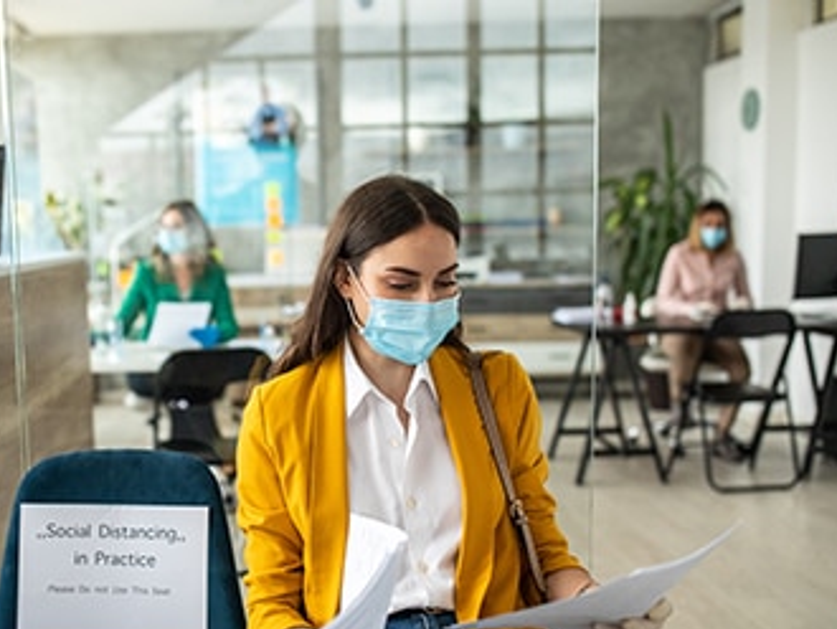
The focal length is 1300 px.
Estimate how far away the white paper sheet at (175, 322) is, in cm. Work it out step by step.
Endpoints: (151, 324), (207, 324)
True span ~ 20.7 cm
Apparent span = 207 - 151 = 56 px
Distance = focal length * true span / apparent span = 1300 * 20.7 / 56 = 480.5 cm
